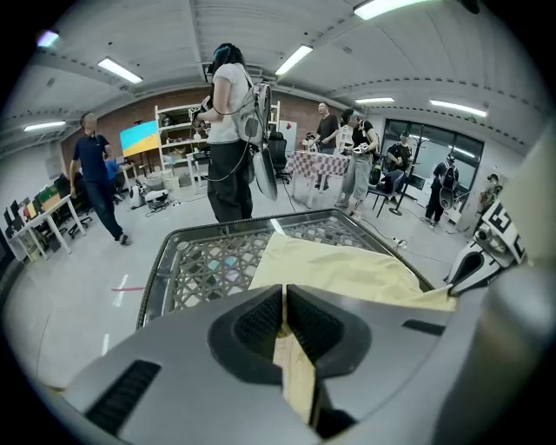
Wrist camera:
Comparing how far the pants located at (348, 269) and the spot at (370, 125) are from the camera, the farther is the spot at (370, 125).
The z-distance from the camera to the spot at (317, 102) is 3.34 m.
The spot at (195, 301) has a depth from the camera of 0.20 m.
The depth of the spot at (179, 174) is 2.78 m.
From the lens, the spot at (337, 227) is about 0.43 m away.
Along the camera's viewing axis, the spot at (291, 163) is 2.04 m out.
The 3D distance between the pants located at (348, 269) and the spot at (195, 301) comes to 0.31 m.
